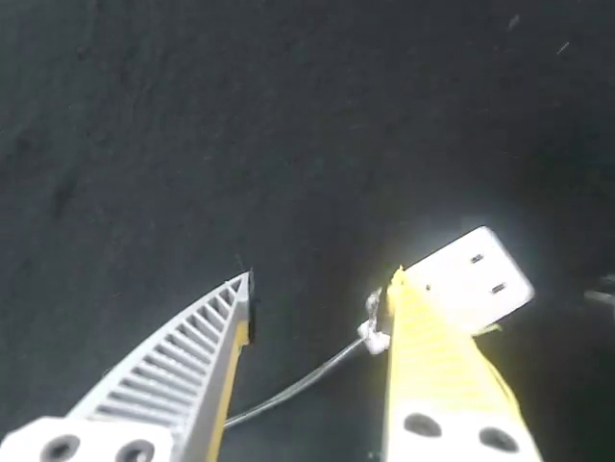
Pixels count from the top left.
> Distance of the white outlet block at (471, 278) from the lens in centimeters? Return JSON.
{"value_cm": 15.4}
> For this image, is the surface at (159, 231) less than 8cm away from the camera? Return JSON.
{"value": false}
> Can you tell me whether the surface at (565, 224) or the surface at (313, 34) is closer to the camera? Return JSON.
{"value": "surface at (565, 224)"}
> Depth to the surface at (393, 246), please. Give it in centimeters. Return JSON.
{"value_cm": 17.5}
